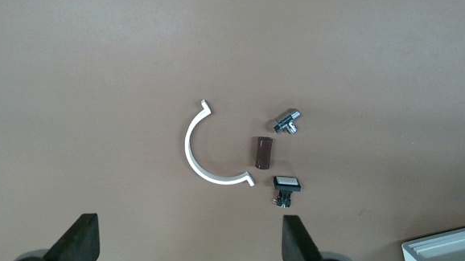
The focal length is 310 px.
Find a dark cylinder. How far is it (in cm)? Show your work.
Location: (264, 151)
Opposite edges: (262, 169), (265, 136)
Span in pixels = √((265 - 262)² + (169 - 136)²) = 33 px
True span ≈ 6.6 cm
Depth = focal length × true span / span in pixels = 310 × 6.6 / 33 = 62.0 cm
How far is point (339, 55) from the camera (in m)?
0.599
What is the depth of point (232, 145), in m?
0.640
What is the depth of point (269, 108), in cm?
62.3
